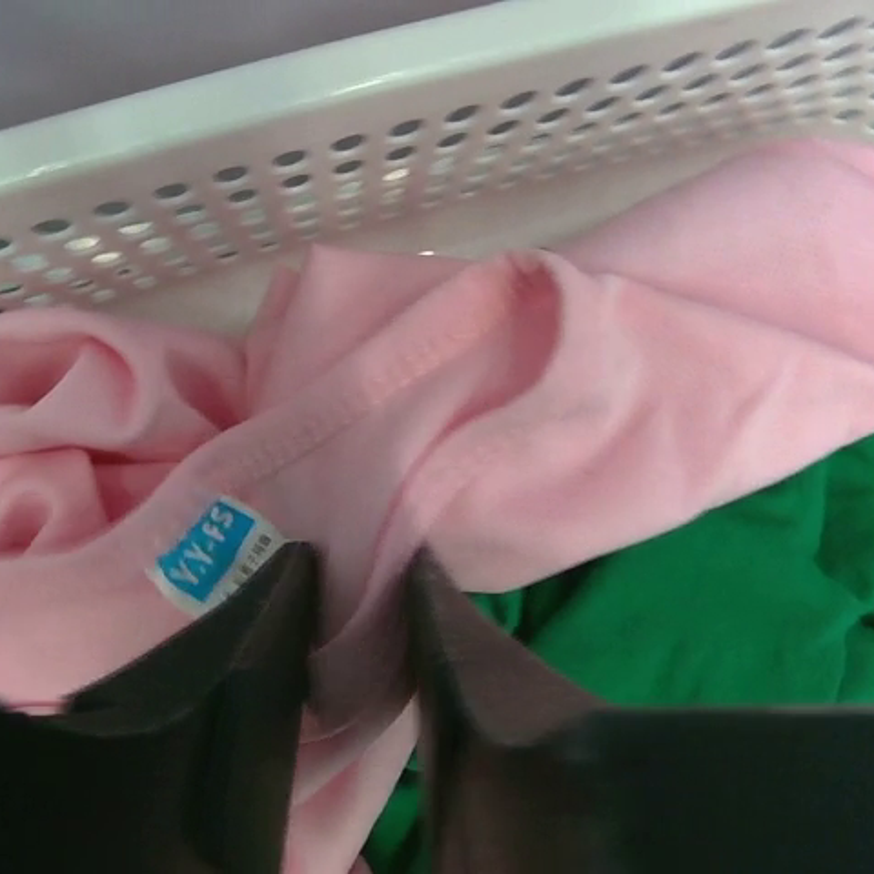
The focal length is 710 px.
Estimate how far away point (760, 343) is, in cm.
14.1
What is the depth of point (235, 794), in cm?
7.3
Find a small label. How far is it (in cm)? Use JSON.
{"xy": [232, 541], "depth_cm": 13.6}
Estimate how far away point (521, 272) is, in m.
0.142
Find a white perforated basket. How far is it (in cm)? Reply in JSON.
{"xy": [417, 137], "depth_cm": 14.2}
